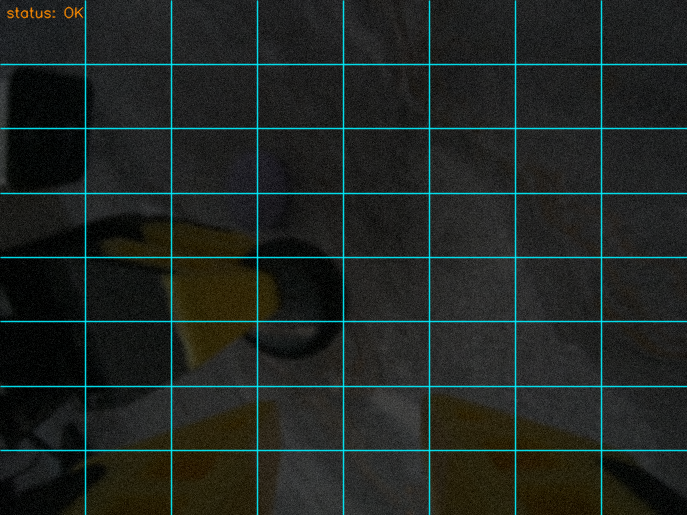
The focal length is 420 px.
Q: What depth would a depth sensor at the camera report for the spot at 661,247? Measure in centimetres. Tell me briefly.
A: Roughly 13.9 cm.
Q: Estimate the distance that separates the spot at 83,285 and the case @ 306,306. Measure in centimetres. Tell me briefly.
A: Roughly 7.5 cm in a straight line.
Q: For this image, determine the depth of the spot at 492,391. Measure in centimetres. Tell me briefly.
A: 17.7 cm, roughly.
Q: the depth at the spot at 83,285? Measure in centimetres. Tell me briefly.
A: Roughly 13.8 cm.
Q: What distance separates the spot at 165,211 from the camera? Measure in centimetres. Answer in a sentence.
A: The depth is 36.6 cm.
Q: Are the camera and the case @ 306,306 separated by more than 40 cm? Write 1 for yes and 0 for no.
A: 0
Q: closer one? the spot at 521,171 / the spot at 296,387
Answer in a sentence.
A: It's the spot at 521,171.
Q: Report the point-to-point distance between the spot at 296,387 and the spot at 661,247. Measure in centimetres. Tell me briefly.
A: 19.9 cm or so.
